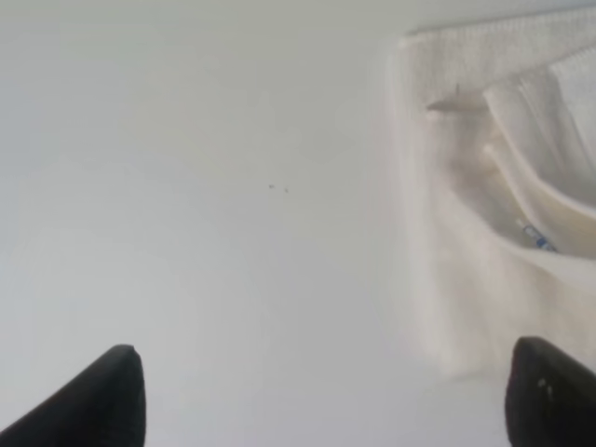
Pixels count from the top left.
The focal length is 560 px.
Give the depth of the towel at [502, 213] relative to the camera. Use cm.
28.8 cm
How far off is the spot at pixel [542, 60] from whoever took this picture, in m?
0.286 m
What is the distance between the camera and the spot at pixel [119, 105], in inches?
12.5 in
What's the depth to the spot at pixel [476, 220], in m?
0.289 m
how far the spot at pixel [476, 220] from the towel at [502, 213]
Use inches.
0.5 in
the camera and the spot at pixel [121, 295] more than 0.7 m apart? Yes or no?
no
